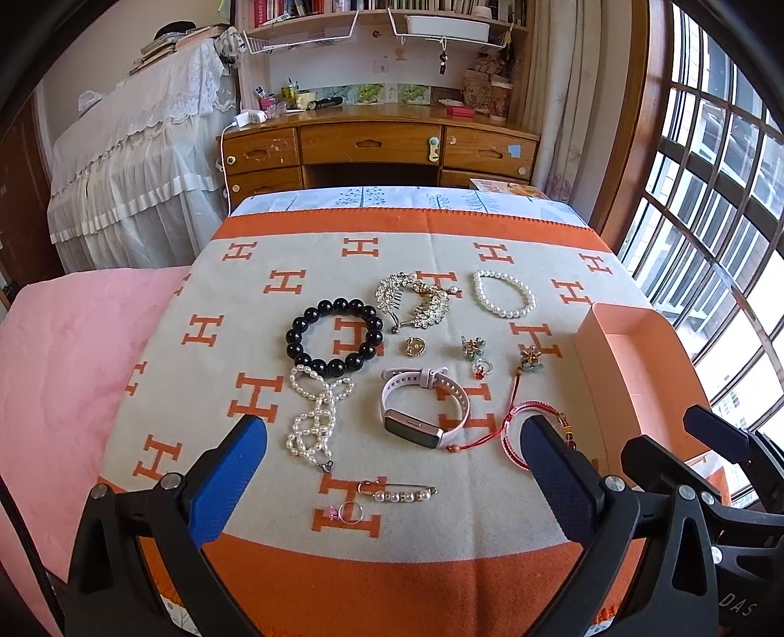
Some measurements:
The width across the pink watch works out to 7 centimeters.
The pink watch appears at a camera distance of 20 centimeters.
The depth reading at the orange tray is 24 centimeters.
